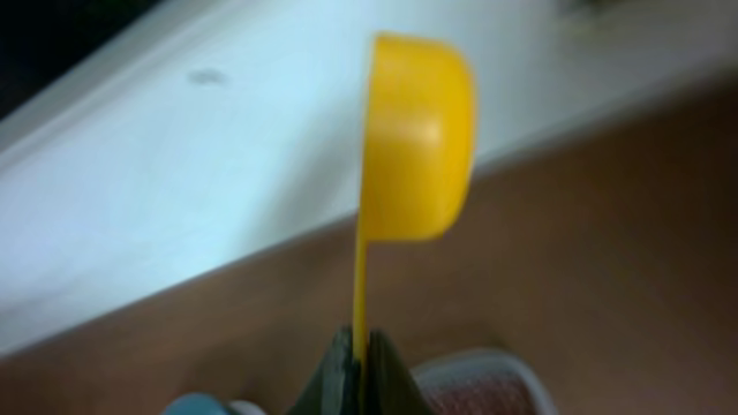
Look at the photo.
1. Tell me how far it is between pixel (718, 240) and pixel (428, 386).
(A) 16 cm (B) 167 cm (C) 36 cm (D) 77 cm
C
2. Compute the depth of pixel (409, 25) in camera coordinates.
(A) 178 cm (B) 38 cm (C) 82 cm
B
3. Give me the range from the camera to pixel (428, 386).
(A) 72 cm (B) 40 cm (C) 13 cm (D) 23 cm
B
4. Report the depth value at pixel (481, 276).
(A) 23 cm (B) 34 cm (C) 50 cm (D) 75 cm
C
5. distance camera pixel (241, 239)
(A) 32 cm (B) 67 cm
B
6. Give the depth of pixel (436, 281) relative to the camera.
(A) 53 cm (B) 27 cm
A
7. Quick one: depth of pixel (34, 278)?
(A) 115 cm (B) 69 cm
B
